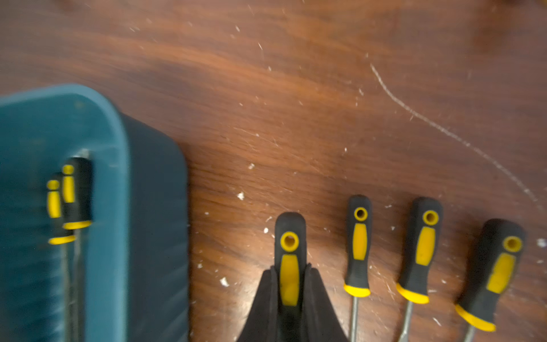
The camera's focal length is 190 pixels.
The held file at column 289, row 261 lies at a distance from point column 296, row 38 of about 170 mm.
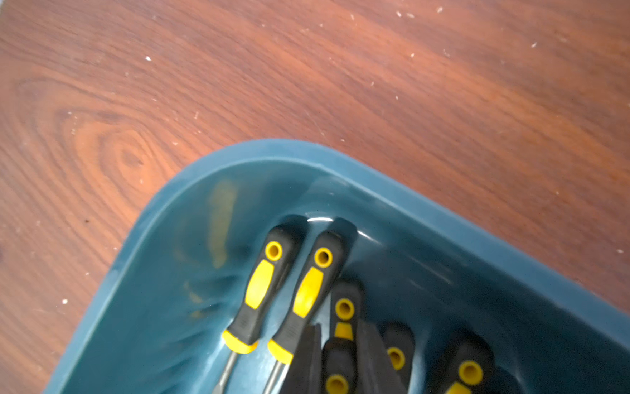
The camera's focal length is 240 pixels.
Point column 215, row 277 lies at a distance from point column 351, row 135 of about 96 mm.
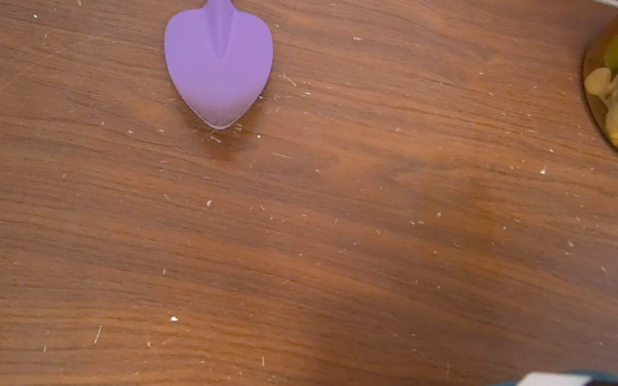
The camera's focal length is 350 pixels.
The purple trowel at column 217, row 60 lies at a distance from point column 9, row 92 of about 135 mm.
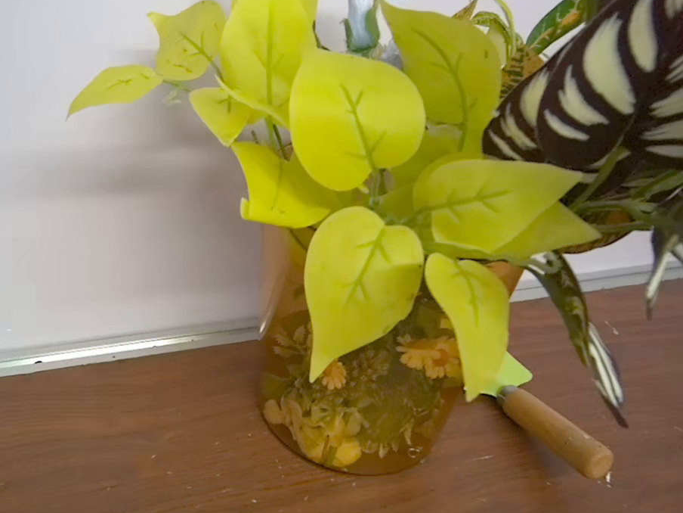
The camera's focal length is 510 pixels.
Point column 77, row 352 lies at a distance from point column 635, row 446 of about 440 mm.
